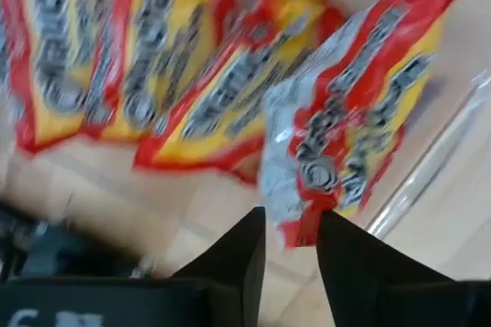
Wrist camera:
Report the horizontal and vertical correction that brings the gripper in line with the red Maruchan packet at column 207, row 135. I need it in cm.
Left 4.2 centimeters, then up 1.3 centimeters
